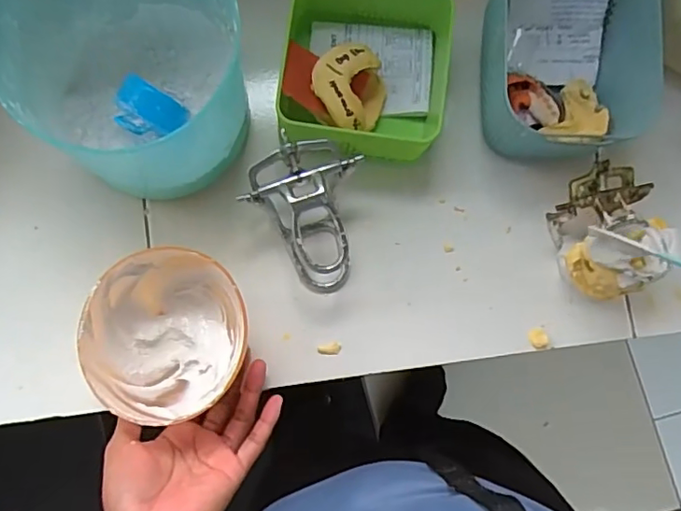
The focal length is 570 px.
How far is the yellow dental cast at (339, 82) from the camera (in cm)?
47.0
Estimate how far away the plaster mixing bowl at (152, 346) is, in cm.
43.2
